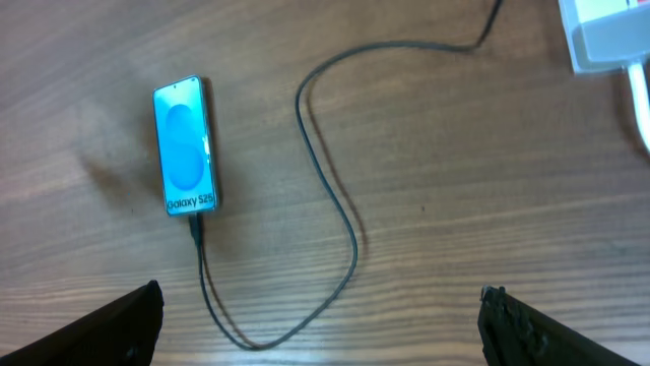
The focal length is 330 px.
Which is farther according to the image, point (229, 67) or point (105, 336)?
point (229, 67)

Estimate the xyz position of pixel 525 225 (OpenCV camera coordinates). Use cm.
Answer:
(16.2, 3.4, 26.0)

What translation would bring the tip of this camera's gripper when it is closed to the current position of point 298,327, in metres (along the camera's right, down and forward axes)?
(-0.023, 0.108, 0.227)

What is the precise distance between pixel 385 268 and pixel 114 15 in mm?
442

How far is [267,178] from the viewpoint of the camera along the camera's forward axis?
335 mm

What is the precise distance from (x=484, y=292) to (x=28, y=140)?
595mm

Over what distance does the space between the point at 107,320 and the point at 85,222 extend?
431mm

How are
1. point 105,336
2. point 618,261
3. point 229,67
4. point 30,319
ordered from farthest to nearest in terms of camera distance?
1. point 30,319
2. point 229,67
3. point 618,261
4. point 105,336

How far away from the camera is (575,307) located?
9.78 inches

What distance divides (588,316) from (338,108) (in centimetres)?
26.0

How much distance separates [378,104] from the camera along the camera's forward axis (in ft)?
0.982

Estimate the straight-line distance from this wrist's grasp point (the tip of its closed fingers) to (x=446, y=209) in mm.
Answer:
213

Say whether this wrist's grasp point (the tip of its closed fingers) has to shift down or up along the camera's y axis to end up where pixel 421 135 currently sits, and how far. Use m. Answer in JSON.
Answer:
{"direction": "up", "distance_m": 0.075}

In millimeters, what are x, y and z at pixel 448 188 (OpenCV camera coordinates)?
(108, 5, 279)

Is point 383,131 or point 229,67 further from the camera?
point 229,67

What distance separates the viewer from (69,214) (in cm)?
42.8

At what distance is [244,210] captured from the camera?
13.51 inches

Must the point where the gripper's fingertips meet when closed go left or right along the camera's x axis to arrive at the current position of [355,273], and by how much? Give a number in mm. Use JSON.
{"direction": "right", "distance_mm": 32}

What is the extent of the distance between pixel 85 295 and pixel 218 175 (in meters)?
0.252

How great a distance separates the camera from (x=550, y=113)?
25.5 cm

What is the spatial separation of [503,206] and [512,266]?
0.048m

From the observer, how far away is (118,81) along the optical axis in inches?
15.92

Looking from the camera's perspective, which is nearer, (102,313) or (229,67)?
(102,313)

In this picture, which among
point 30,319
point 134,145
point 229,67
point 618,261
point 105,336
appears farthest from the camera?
point 30,319

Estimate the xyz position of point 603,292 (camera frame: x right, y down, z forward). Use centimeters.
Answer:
(21.0, 8.2, 24.3)

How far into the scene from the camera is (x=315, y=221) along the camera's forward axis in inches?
12.50

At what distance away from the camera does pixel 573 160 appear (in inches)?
9.85
